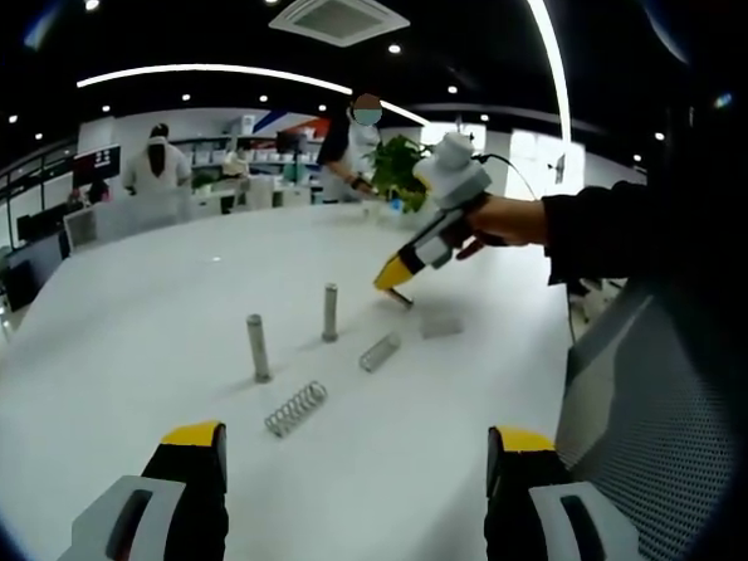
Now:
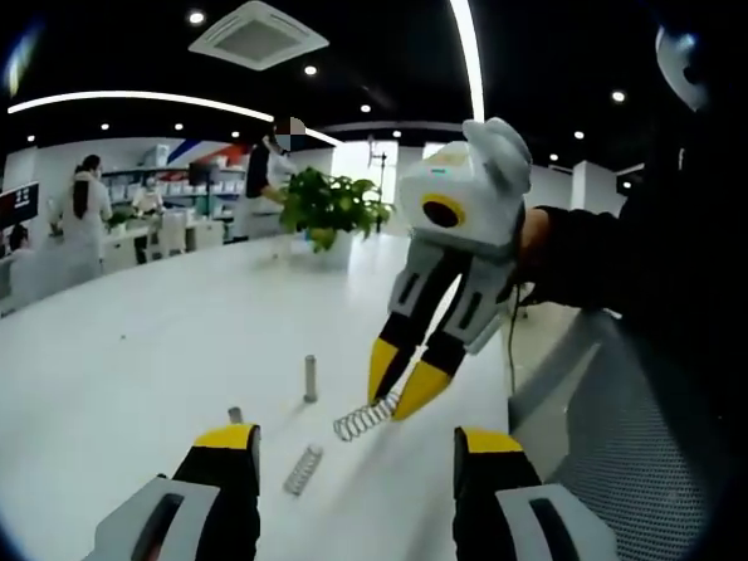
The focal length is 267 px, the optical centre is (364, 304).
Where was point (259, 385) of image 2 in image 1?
[348, 297]
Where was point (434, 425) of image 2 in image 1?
[501, 348]
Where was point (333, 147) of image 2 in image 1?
[421, 126]
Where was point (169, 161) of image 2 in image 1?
[255, 130]
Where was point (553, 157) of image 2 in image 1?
[637, 158]
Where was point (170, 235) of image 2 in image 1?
[257, 197]
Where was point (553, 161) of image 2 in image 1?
[637, 162]
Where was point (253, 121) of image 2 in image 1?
[339, 95]
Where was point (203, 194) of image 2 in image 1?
[290, 162]
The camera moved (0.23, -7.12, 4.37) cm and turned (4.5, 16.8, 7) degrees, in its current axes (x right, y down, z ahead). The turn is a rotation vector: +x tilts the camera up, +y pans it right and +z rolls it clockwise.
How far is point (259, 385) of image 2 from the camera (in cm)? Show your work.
Match in image 1: (348, 297)
Lens distortion: too large to triangulate
Depth: about 29.5 cm
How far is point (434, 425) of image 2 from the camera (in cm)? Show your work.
Match in image 1: (501, 348)
Lens distortion: too large to triangulate
Depth: about 25.8 cm
